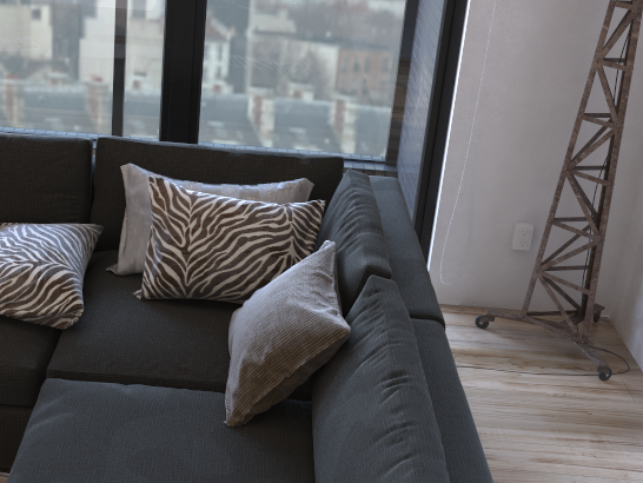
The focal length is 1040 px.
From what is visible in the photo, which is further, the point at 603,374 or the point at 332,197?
the point at 603,374

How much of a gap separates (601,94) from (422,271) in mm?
1235

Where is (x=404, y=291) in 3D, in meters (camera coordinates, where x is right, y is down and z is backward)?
(0.21, 0.13, -2.70)

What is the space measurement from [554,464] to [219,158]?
1.33m

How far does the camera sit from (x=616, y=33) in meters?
3.32

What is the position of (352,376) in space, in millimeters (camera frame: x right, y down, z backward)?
(65, 287, -2266)

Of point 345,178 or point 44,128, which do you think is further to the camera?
point 44,128

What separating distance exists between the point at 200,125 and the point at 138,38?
385mm

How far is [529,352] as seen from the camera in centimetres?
370

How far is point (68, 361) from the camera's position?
2.65 meters

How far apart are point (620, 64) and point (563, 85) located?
0.20 metres

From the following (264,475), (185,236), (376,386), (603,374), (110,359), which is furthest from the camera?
(603,374)

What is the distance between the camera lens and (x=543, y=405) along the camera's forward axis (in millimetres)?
3398

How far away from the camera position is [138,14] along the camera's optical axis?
11.7 feet

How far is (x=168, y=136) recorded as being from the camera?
3.70 metres

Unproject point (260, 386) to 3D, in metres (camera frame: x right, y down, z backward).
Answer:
(-0.14, 0.34, -2.45)

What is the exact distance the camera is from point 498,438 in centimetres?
320

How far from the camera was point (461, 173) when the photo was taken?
376 cm

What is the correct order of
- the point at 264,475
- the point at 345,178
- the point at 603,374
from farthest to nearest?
the point at 603,374
the point at 345,178
the point at 264,475

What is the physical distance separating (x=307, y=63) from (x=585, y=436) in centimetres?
152

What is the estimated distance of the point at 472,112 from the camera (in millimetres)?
3670

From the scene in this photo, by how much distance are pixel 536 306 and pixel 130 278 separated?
167 cm
